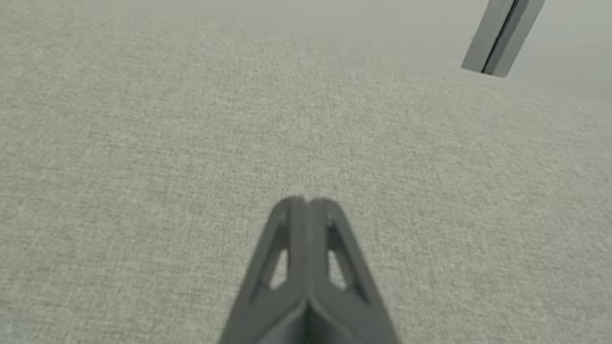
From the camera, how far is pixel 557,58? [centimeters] Depth: 71.7 cm.
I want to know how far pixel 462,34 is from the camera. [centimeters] Somewhere near 69.4 cm.
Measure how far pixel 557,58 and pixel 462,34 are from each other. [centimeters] Close to 13.4 cm.
